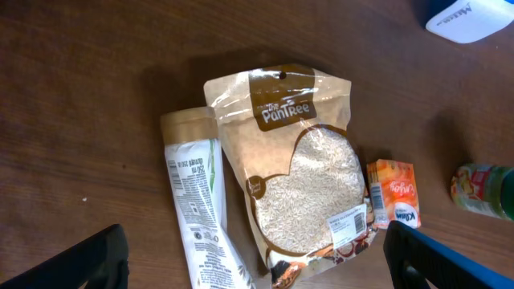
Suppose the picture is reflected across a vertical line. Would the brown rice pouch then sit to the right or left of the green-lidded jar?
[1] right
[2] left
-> 1
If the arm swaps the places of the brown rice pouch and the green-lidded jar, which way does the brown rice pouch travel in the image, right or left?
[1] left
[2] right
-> 2
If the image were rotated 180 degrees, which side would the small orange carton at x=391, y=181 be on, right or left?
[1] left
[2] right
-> 1
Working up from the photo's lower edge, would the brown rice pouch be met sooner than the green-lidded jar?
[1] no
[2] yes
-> 1
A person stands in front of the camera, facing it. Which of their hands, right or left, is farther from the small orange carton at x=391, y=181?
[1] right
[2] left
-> 1
